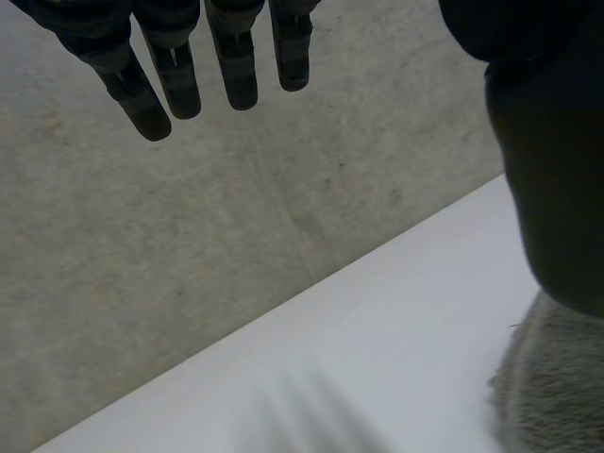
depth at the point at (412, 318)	39.6 cm.
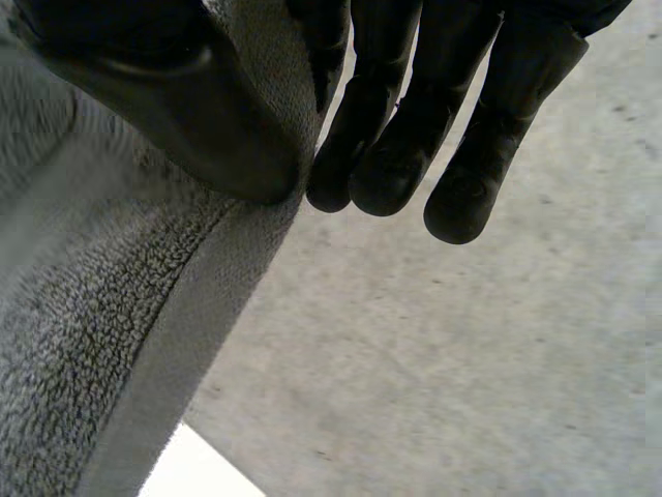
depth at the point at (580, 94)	66.0 cm.
